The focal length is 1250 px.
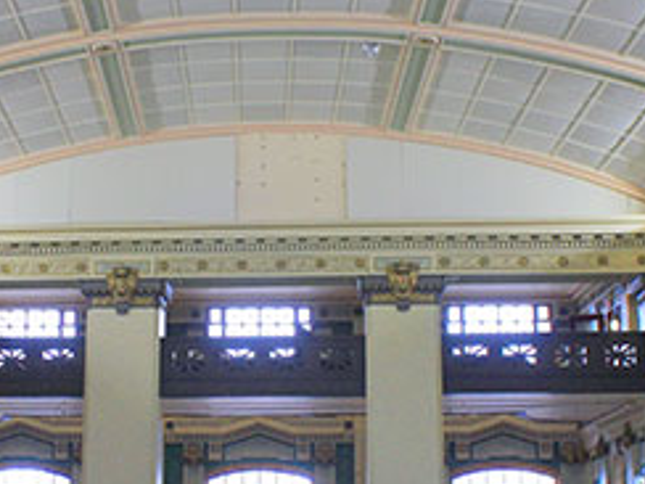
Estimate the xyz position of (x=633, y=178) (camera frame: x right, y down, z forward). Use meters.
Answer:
(5.61, -1.14, 23.01)

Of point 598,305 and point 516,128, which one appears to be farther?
point 598,305

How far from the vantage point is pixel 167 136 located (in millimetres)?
23394

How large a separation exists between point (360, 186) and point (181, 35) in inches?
222

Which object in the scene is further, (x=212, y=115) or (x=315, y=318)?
(x=315, y=318)

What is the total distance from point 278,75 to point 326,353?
5.44 meters

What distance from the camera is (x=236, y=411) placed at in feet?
82.3

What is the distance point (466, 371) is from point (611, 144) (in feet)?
16.2

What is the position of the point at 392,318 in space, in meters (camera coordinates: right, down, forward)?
(1.28, 1.41, 23.09)

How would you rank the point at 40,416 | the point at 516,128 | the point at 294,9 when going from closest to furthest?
the point at 294,9 < the point at 516,128 < the point at 40,416

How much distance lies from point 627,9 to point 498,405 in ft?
31.6

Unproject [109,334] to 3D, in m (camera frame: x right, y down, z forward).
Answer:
(-3.95, 1.71, 22.99)

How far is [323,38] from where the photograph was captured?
19.4m

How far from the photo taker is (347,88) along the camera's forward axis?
21.8 m

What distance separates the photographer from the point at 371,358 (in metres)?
22.9

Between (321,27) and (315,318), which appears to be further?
(315,318)

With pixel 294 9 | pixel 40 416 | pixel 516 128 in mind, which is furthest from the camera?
pixel 40 416

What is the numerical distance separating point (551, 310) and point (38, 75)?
1337cm

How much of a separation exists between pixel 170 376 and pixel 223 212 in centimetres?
324

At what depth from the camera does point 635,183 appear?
2315 centimetres

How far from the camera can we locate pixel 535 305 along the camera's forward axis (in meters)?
28.3

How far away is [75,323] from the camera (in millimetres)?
27680

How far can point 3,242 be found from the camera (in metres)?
23.1
